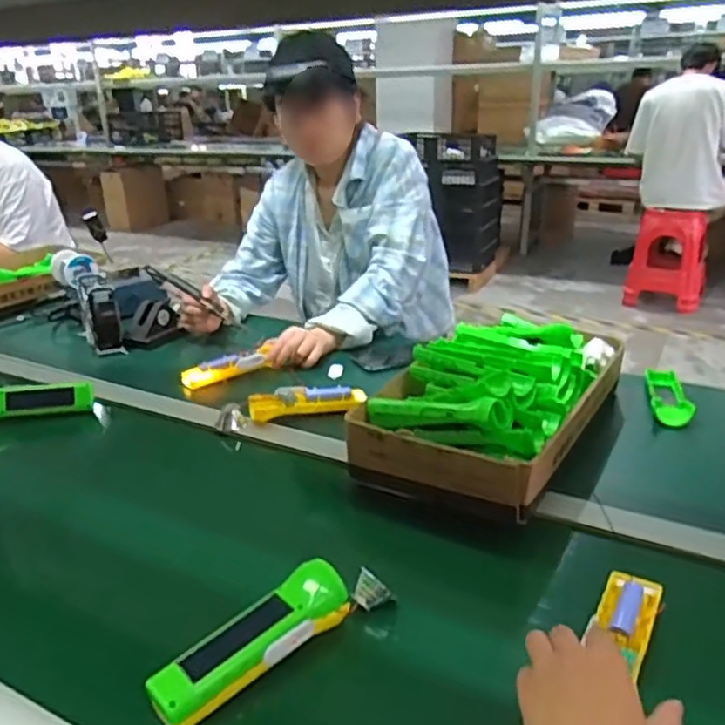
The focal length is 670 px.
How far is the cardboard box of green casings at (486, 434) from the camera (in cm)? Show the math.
Opposite edges: (347, 414), (595, 414)
Real size ≈ 31.5 cm
Size in pixels = 595 − 347 = 248 px
Depth = focal length × real size ÷ size in pixels = 670 × 31.5 ÷ 248 = 85.1 cm
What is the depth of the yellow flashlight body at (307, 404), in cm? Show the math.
Opposite edges: (247, 409), (365, 394)
Real size ≈ 16.8 cm
Size in pixels = √((365 − 247)² + (409 − 394)²) = 119 px
Depth = focal length × real size ÷ size in pixels = 670 × 16.8 ÷ 119 = 94.6 cm
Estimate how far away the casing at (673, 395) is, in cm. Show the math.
Opposite edges: (648, 369), (683, 427)
Real size ≈ 9.7 cm
Size in pixels = √((683 − 648)² + (427 − 369)²) = 68 px
Depth = focal length × real size ÷ size in pixels = 670 × 9.7 ÷ 68 = 95.6 cm
